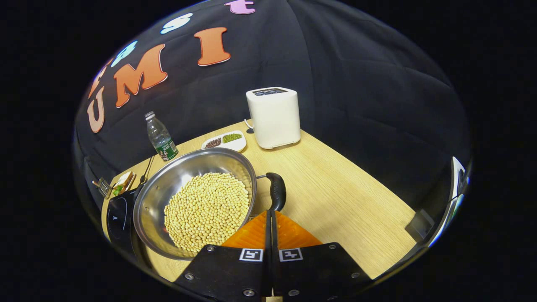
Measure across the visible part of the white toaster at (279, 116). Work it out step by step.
True size ≈ 11.7 cm
Edge pixels: (251, 120), (299, 114)
Apparent size = √((299 - 251)² + (120 - 114)²) = 48 px
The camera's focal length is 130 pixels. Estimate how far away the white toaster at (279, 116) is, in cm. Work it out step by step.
Distance = focal length × true size / apparent size = 130 × 11.7 / 48 = 31.7 cm
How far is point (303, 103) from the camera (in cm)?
73.7
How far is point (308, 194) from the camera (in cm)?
21.8
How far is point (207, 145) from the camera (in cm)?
44.7
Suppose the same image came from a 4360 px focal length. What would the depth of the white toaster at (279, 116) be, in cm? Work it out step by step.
Distance = focal length × true size / apparent size = 4360 × 11.7 / 48 = 1062.8 cm
